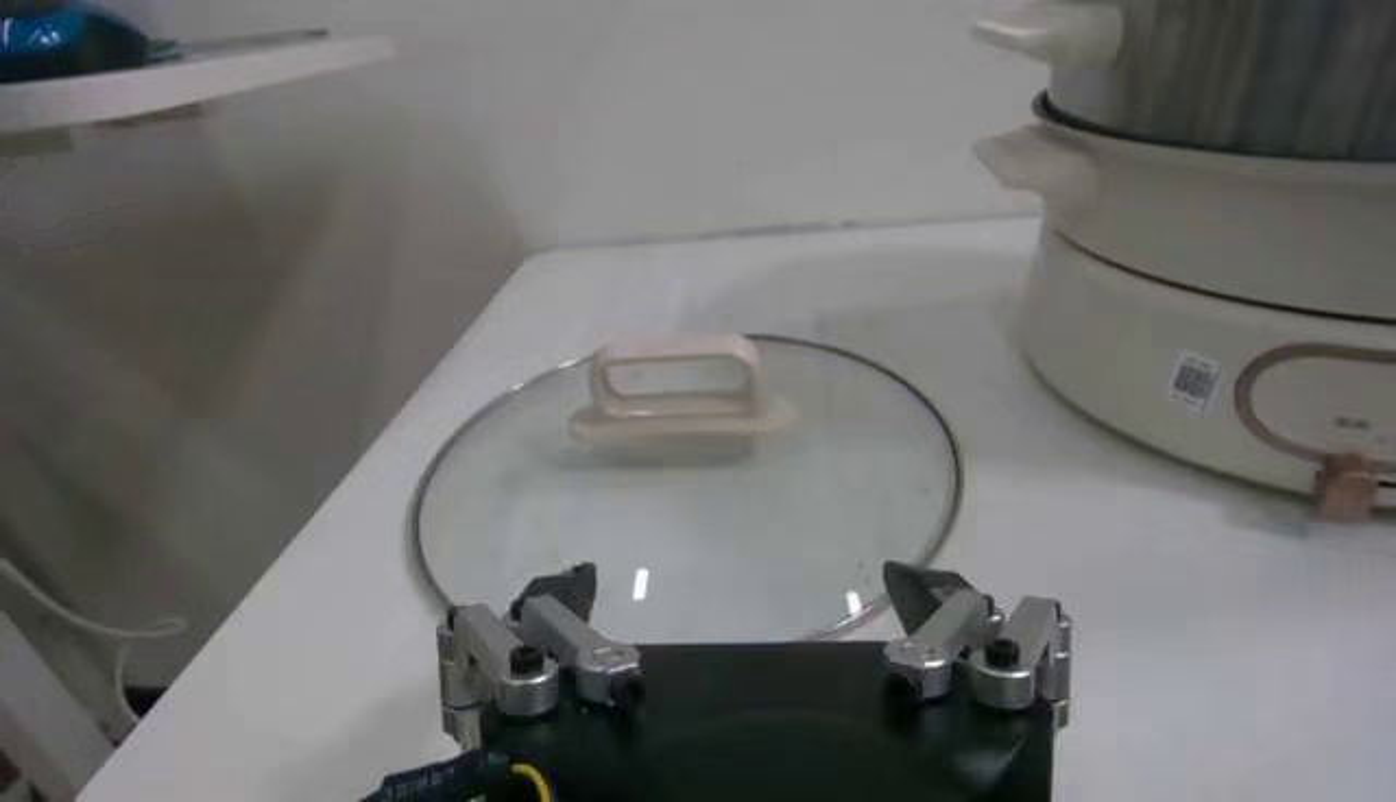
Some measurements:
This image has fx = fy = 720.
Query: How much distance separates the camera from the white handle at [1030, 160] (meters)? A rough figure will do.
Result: approximately 0.35 meters
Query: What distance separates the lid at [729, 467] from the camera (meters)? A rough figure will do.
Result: approximately 0.38 meters
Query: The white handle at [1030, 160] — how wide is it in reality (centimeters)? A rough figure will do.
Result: approximately 3 centimeters
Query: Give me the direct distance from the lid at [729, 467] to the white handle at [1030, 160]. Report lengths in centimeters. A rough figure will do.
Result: approximately 21 centimeters
